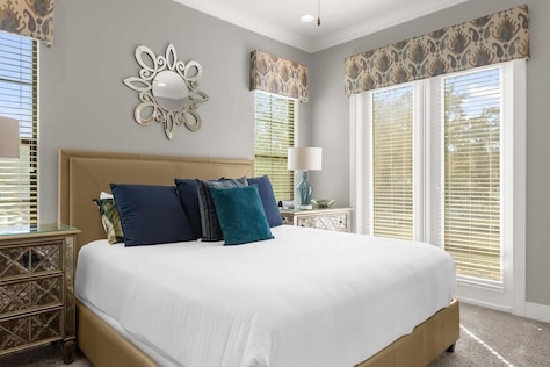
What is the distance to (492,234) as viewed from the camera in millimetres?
3587

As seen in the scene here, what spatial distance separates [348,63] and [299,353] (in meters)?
3.71

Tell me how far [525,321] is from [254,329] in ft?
9.52

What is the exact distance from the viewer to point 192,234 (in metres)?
2.62

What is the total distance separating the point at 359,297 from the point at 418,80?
2944 millimetres

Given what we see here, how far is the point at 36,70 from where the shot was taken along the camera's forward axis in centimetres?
261

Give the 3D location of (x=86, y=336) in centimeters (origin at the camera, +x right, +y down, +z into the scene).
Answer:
(-112, 90, 220)

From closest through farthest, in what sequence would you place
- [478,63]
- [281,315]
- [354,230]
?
[281,315] < [478,63] < [354,230]

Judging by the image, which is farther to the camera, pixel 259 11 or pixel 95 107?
pixel 259 11

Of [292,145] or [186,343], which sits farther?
[292,145]

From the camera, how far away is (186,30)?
3518 millimetres

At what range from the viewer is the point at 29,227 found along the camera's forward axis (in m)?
2.37

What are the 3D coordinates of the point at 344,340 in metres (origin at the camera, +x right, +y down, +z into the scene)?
(0.27, 0.63, 1.56)

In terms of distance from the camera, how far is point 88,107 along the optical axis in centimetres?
286

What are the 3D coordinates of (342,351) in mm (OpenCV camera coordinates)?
(266, 667, 1556)

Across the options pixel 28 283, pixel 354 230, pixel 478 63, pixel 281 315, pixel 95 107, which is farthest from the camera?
pixel 354 230

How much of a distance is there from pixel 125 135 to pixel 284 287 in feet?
7.17

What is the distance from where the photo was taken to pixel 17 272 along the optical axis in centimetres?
205

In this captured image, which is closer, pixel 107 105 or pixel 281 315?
pixel 281 315

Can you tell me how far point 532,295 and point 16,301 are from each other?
377 centimetres

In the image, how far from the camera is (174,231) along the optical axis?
2524 mm

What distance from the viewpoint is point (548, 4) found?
320cm

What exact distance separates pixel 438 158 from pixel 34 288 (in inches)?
141
